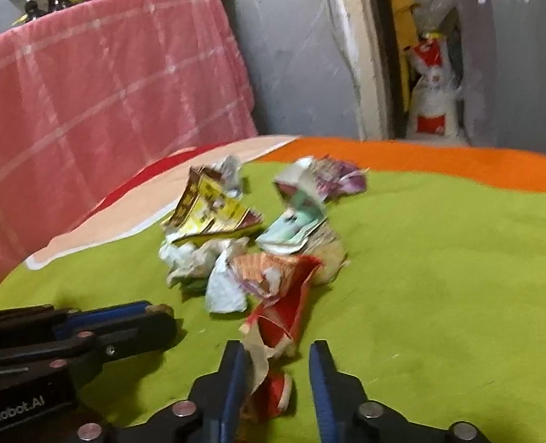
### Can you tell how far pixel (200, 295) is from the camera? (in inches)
6.5 inches.

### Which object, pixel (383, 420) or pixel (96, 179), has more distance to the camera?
Pixel (96, 179).

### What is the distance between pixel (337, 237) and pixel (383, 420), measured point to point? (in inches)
4.5 inches.

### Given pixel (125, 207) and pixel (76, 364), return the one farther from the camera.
Pixel (125, 207).

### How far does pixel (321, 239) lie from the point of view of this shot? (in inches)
6.7 inches.

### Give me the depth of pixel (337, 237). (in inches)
6.7 inches.

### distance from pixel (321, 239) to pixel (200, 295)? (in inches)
2.9 inches.

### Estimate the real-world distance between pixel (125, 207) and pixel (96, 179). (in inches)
4.2 inches.

